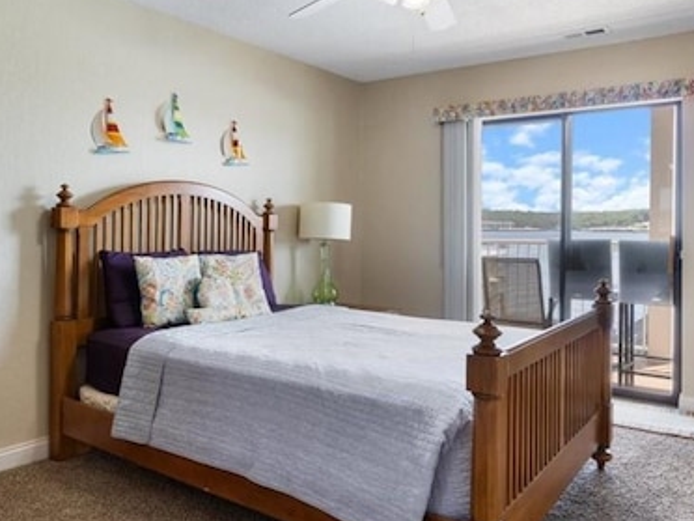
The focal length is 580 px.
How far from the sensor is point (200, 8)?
337 cm

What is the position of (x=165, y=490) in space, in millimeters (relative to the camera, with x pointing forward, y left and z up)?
(2656, 832, -1039)

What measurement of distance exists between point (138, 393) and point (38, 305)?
831mm

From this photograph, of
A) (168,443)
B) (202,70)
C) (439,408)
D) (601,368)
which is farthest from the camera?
(202,70)

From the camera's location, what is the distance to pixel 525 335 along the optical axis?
2.74 metres

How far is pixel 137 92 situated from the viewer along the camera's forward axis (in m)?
3.33

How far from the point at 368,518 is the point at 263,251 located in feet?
8.52

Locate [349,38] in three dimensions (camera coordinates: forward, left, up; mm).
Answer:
(3957, -13, 1526)

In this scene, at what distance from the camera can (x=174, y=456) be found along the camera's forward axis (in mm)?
2434

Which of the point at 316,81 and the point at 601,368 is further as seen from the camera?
the point at 316,81

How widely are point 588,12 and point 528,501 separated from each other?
2.84 metres

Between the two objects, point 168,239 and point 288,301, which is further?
point 288,301

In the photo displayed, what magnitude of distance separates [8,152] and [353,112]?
10.1 feet

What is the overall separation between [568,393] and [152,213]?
7.85ft

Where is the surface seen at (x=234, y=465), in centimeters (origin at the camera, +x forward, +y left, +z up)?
(222, 43, -77)

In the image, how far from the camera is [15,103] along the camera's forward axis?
9.05 feet

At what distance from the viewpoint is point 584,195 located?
441 cm

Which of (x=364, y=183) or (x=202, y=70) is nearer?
(x=202, y=70)

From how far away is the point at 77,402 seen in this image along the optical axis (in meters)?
2.88

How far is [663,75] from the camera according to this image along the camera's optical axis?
3.93 m

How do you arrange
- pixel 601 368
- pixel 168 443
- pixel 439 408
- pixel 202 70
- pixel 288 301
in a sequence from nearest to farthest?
1. pixel 439 408
2. pixel 168 443
3. pixel 601 368
4. pixel 202 70
5. pixel 288 301

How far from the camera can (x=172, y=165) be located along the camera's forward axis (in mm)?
3560

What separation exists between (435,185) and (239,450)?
3.17 meters
